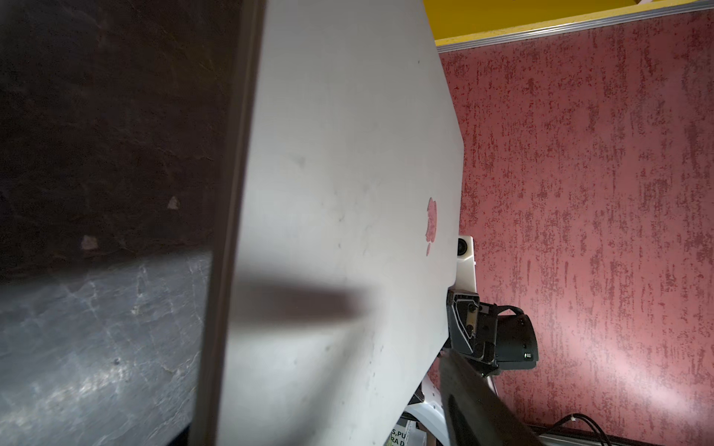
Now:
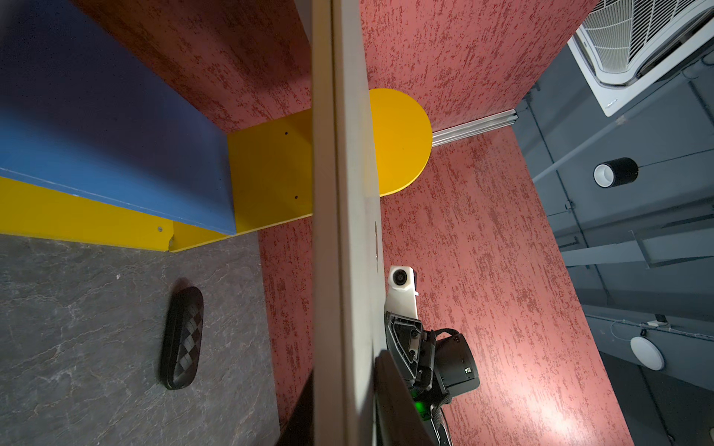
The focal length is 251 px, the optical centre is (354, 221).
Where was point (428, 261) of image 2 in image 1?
[573, 174]
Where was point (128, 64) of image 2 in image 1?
out of view
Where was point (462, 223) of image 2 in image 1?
[639, 135]
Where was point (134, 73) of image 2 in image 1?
out of view
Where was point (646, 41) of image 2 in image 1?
out of view
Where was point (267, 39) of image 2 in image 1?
out of view
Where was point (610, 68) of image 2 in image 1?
out of view
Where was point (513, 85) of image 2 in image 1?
out of view
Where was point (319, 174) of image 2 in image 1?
moved
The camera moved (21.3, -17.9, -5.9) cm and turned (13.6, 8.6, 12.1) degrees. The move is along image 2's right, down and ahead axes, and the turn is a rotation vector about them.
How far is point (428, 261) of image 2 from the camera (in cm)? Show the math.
Match in image 1: (573, 174)
Lens distortion: small
Corrected for the turn = (573, 174) rotated by (-13.6, -8.6, -12.1) degrees = (502, 200)
Parallax in x = 502 - 428 = 74 px
Pixels from centre = 502 - 354 = 148 px
Depth = (focal length * move right - pixels from centre * move ahead) / parallax = (251 * 21.3 - 148 * (-5.9)) / 74 = (5346.3 - (-873.2)) / 74 = 6219.5 / 74 = 84.0 cm
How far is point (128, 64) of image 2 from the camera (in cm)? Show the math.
Match in image 1: out of view, so can't triangulate
Depth by eye: about 32.4 cm
